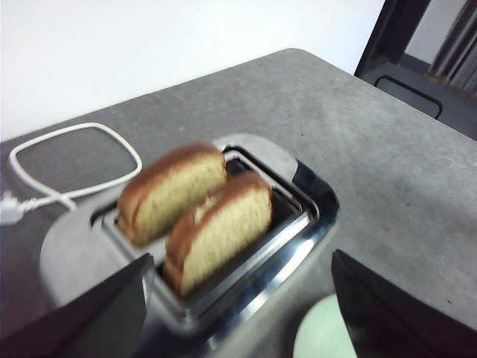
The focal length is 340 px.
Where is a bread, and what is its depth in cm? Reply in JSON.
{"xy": [166, 189], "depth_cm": 26.5}
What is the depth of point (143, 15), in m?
0.614
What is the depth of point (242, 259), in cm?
26.5
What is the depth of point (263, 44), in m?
0.954
